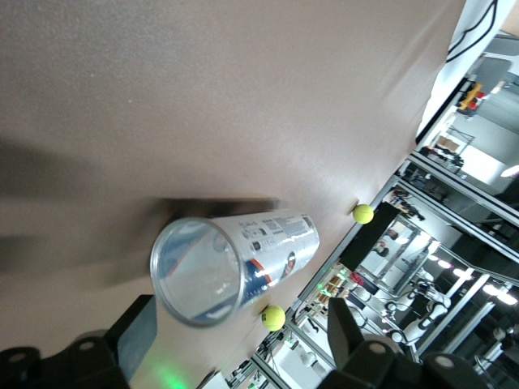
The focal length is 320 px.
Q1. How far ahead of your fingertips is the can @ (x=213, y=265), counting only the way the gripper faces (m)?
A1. 0.071 meters more.

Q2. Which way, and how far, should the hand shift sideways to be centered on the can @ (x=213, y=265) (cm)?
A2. It's 2.6 centimeters to the left.

